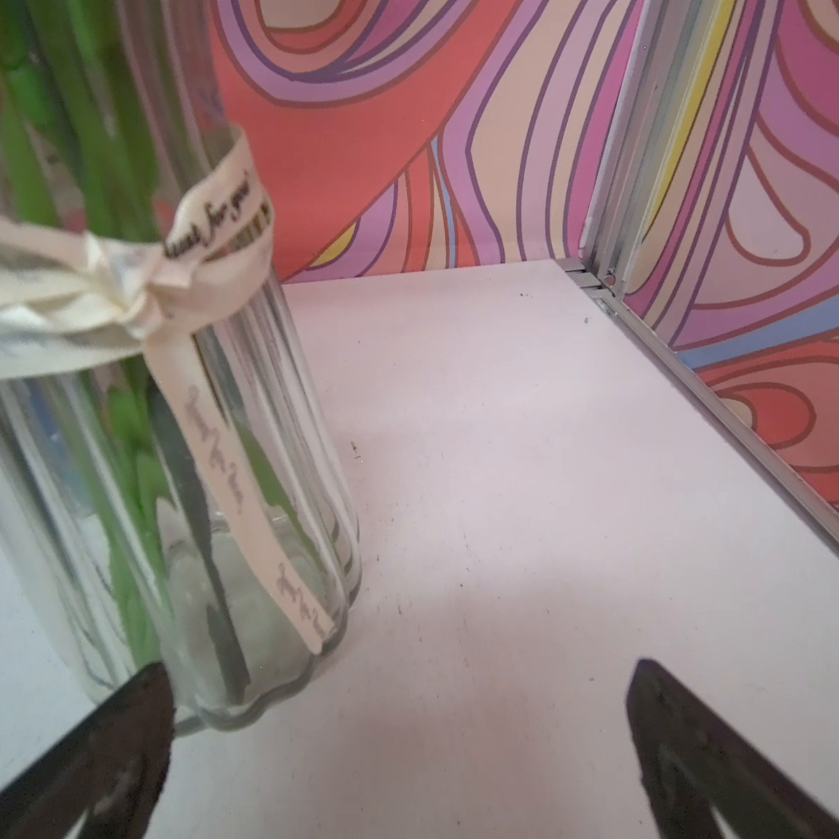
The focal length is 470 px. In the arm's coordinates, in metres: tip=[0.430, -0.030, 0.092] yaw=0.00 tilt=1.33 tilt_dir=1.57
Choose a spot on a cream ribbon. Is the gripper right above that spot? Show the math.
Cream ribbon: at (221, 436)
Spot straight below the gripper: (400, 801)
Gap right in the picture ≈ -0.041 m
Gap up in the picture ≈ 0.035 m
Picture right, in the arm's axes = (cos(yaw), sin(yaw)) = (cos(0.00), sin(0.00)) = (1.000, 0.000)
Picture up, in the arm's axes = (-sin(yaw), cos(yaw)) = (0.000, 1.000)
Move = gap right × picture right + gap up × picture up = -0.041 × (1.000, 0.000) + 0.035 × (0.000, 1.000) = (-0.041, 0.035) m
New position = tip + move = (0.430, -0.030) + (-0.041, 0.035) = (0.389, 0.005) m
Distance to move = √((-0.041)² + 0.035²) = 0.054 m
Lined up (within 0.02 m)? 0.054 ≥ 0.02, so no
